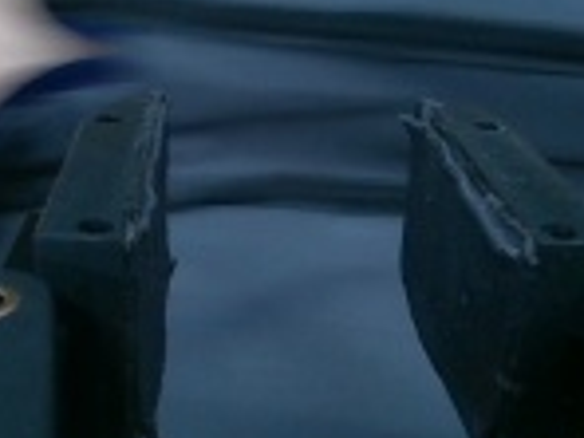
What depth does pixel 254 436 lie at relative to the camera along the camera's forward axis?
0.578 feet

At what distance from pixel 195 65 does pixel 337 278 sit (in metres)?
0.073

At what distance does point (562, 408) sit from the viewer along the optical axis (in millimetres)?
83

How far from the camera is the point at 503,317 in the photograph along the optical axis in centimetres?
8.1

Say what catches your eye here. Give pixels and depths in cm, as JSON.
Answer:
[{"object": "case", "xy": [491, 5], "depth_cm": 23.5}]

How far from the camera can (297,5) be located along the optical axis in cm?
23.1

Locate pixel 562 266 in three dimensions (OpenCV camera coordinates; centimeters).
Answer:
(2.3, 0.4, 7.7)

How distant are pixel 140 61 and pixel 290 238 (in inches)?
2.70

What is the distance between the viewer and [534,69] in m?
0.227

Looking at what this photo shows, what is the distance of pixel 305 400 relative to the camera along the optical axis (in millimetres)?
179

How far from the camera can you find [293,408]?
0.178 metres

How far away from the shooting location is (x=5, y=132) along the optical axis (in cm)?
22.4

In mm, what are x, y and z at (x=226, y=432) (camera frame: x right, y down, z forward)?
(-14, 43, 177)

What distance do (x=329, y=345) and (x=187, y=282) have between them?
0.036 metres

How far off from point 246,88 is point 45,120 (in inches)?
2.17
